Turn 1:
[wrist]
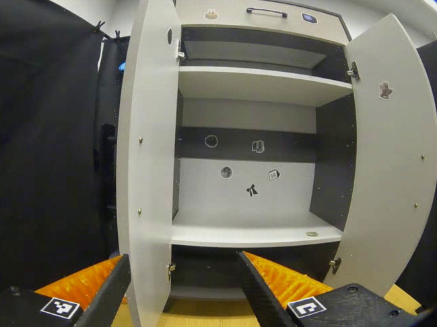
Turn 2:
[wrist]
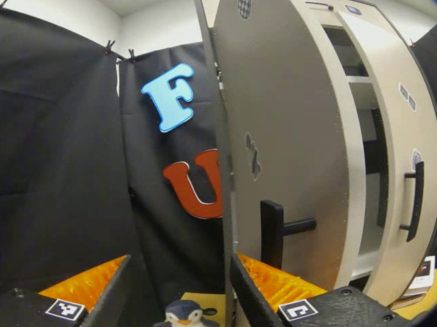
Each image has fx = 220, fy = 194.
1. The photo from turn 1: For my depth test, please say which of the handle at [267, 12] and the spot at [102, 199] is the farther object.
The spot at [102, 199]
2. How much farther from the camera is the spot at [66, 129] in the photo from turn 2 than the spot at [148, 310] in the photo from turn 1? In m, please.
0.353m
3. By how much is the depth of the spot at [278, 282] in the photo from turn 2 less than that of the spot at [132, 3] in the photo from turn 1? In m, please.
1.195m
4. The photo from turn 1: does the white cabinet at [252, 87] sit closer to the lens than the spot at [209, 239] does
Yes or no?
No
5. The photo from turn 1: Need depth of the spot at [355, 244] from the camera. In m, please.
0.411m
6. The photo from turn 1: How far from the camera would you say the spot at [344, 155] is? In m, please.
0.535m
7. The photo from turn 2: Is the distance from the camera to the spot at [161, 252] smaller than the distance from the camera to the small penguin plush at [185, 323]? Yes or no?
No
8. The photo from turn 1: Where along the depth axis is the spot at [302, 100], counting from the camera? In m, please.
0.634m
